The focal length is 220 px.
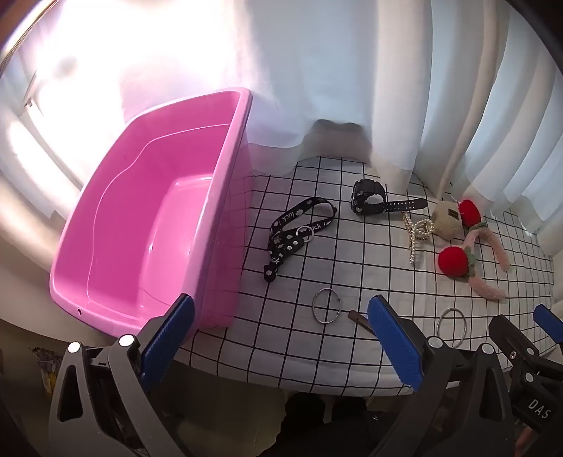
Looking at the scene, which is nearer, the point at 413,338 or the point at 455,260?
the point at 413,338

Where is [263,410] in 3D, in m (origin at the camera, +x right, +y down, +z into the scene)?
(-0.086, 0.839, 0.774)

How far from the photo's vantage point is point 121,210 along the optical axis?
0.974 ft

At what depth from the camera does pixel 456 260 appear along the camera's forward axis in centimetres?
27.4

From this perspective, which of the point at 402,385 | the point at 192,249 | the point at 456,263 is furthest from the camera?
the point at 456,263

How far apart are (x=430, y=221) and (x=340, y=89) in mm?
278

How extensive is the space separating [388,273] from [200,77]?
46.6 centimetres

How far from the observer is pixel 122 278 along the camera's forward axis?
29.0 centimetres

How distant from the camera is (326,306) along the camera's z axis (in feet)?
0.987

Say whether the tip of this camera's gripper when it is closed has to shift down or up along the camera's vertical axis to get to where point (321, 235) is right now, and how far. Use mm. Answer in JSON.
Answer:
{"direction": "up", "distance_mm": 33}

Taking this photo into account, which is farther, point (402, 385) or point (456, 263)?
point (456, 263)

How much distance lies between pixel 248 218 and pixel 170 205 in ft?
0.581

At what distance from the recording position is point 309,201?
0.373 meters

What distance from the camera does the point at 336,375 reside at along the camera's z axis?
25.0 centimetres

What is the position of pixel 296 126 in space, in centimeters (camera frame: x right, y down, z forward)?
(2.7, -18.7, 34.1)

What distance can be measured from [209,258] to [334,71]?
1.146 ft

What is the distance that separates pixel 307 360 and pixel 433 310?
0.220 m

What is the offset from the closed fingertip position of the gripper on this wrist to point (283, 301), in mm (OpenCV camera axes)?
(3, 65, 179)

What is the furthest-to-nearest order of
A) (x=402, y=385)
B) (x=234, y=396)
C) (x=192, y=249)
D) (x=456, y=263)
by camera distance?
(x=234, y=396) → (x=456, y=263) → (x=402, y=385) → (x=192, y=249)

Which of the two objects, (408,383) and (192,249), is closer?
(408,383)

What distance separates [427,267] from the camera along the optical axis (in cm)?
30.7

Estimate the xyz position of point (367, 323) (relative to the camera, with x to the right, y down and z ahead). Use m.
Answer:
(0.126, 0.129, 0.277)

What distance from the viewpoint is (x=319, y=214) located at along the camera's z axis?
375mm

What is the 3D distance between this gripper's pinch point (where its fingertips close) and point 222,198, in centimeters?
9.4

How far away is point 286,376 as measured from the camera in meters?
0.255

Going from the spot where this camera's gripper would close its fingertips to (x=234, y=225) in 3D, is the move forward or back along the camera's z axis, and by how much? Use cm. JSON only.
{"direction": "forward", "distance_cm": 15.8}

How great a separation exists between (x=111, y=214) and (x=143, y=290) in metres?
0.147
